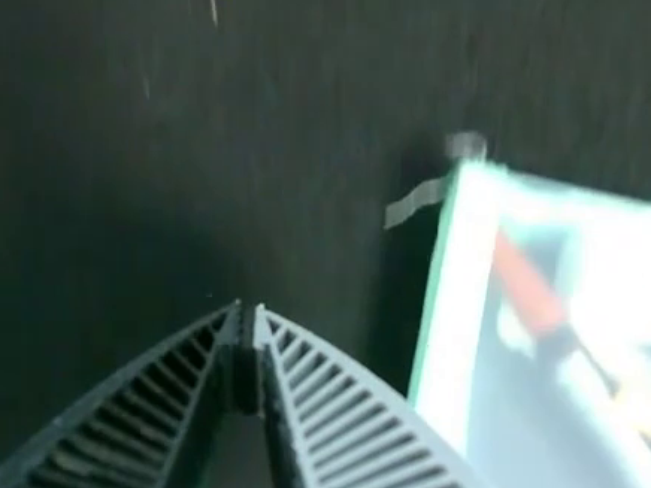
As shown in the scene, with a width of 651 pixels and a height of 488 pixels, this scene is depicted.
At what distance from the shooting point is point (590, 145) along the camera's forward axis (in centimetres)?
17.8

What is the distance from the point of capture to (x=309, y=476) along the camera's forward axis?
0.294ft

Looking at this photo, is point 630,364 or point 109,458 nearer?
point 109,458

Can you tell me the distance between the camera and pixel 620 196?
177mm

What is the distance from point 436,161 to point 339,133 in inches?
1.03

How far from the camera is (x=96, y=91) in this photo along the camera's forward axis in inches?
6.99

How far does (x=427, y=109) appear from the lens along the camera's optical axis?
0.177m

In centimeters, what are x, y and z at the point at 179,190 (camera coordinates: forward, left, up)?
(17.4, 3.8, 1.4)

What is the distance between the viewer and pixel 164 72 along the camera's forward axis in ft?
0.586

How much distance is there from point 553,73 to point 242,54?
0.267 ft

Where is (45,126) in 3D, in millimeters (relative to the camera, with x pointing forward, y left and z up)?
(175, 74, 31)

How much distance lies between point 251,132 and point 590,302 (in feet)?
0.321

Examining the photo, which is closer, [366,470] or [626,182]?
[366,470]

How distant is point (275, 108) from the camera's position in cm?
17.7

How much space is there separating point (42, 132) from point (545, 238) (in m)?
0.135

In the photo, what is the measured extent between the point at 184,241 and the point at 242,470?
58 millimetres

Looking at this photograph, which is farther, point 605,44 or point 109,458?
point 605,44

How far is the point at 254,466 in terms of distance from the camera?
0.545 feet

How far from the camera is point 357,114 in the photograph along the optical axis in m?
0.177

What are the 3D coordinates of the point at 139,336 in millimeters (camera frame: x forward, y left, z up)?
(167, 46, -23)

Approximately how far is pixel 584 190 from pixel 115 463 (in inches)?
5.36
